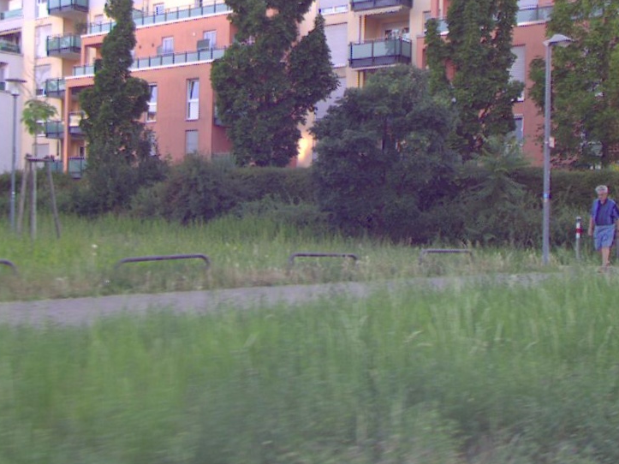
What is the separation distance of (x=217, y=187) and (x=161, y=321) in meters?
23.2

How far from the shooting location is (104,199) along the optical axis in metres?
32.9

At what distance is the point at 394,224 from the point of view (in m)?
22.8

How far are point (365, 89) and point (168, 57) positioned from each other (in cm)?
2855

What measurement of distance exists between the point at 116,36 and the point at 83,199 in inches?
515

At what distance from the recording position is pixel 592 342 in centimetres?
615

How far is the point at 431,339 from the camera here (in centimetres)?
666

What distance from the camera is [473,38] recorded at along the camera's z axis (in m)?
28.6

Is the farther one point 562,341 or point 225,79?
point 225,79

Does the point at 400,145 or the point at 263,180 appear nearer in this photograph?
the point at 400,145

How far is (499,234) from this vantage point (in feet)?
72.1

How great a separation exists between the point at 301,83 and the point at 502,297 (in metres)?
28.3

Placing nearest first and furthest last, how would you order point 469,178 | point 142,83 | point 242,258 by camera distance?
1. point 242,258
2. point 469,178
3. point 142,83

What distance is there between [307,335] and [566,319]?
2.40 meters

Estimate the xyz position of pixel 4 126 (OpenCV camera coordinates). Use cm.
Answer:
(-2253, -752, 6167)

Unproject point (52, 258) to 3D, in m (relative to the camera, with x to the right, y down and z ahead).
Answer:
(-3.59, 0.36, 11.73)

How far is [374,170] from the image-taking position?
22454 mm

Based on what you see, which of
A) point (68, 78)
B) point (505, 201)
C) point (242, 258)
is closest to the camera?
point (242, 258)

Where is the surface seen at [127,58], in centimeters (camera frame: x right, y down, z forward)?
(-941, -859, 4310)

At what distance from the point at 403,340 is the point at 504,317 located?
106cm

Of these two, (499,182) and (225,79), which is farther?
(225,79)

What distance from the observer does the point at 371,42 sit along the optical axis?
42703mm

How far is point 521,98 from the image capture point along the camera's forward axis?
29.8 meters
